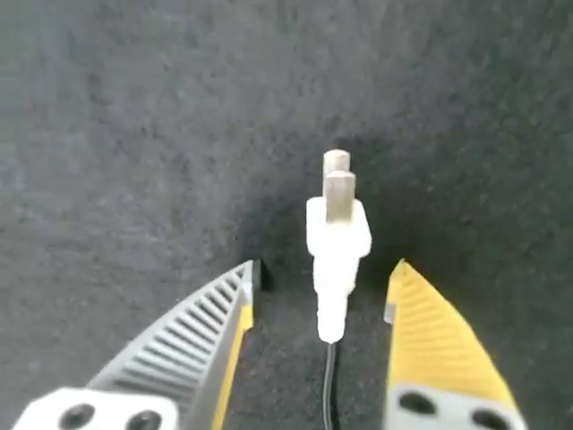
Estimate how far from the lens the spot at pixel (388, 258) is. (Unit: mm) 137
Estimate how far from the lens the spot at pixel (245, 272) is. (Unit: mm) 121
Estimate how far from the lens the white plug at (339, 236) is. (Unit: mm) 100
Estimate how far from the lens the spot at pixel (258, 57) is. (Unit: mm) 116
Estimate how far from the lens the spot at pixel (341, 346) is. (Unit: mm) 152
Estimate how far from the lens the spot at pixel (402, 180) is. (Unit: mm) 127
